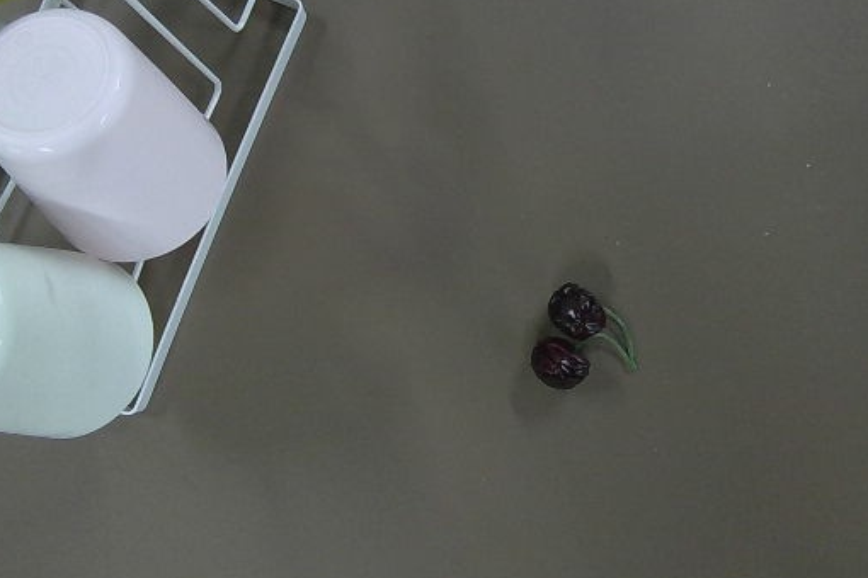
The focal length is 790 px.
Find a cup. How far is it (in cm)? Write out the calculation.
Pixel: (79, 116)
Opposite edges: (31, 198), (158, 71)
Apparent span = √((158 − 31)² + (198 − 71)²) = 180 px
Actual span ≈ 6.1 cm
Depth = focal length × actual span ÷ apparent span = 790 × 6.1 ÷ 180 = 26.8 cm
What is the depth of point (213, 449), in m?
0.390
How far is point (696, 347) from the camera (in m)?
0.390
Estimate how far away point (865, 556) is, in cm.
37.3
